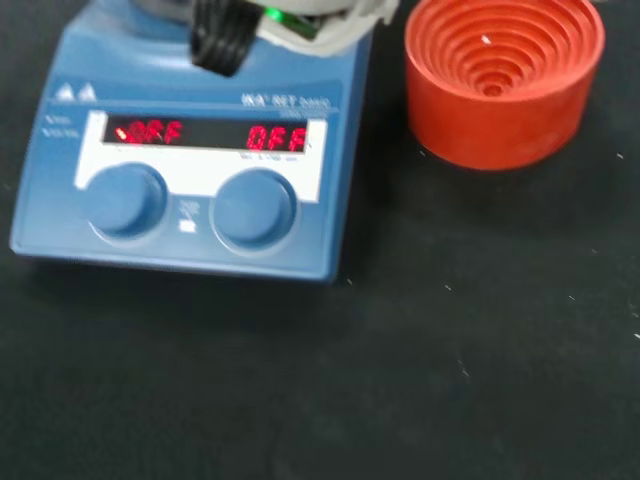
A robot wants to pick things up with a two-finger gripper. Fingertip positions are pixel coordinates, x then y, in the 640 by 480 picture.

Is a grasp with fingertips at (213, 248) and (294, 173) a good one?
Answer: Yes

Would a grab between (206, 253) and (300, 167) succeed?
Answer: Yes

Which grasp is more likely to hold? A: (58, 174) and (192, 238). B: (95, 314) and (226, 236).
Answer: A

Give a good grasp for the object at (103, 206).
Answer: [[95, 152], [153, 259]]

